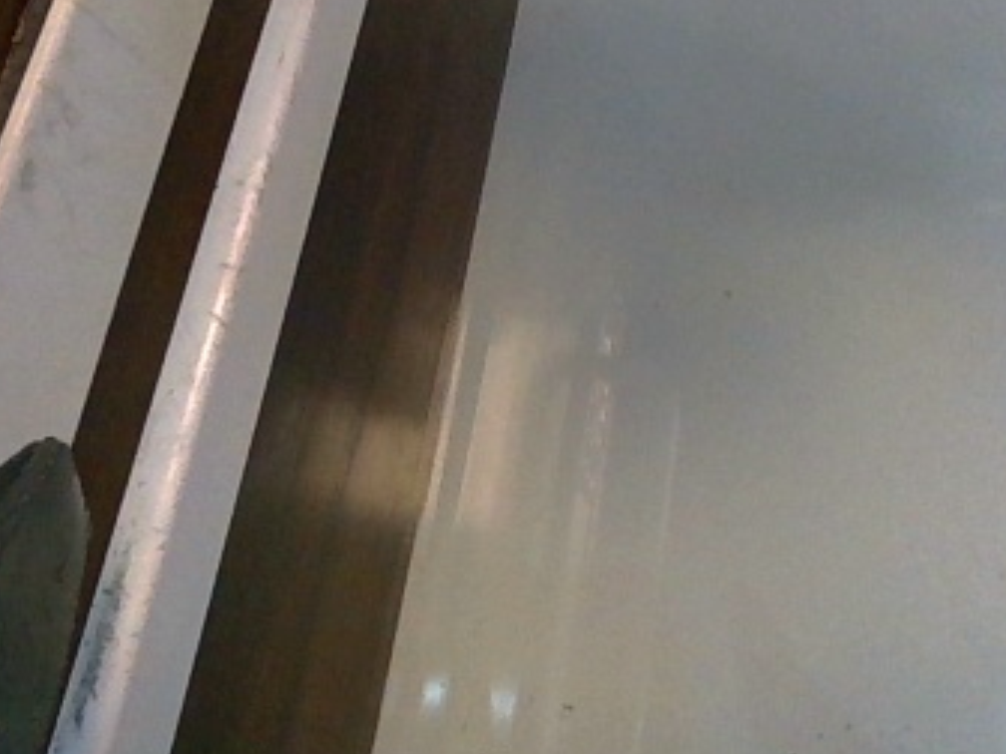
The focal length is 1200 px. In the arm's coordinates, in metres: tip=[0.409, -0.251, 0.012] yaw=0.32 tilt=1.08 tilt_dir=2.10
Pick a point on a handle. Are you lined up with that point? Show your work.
Handle: pixel (205, 309)
Where the gripper would land if lowered vertically: (777, 743)
Gap right in the picture ≈ -0.043 m
Gap up in the picture ≈ 0.029 m
Picture right, in the arm's axes = (cos(yaw), sin(yaw)) = (cos(0.32), sin(0.32)) = (0.949, 0.315)
Picture up, in the arm's axes = (-sin(yaw), cos(yaw)) = (-0.315, 0.949)
Move = gap right × picture right + gap up × picture up = -0.043 × (0.949, 0.315) + 0.029 × (-0.315, 0.949) = (-0.050, 0.014) m
Goal = tip + move = (0.409, -0.251) + (-0.050, 0.014) = (0.359, -0.237) m
Distance to move = √((-0.050)² + 0.014²) = 0.052 m
Lined up (within 0.02 m)? 0.052 ≥ 0.02, so no
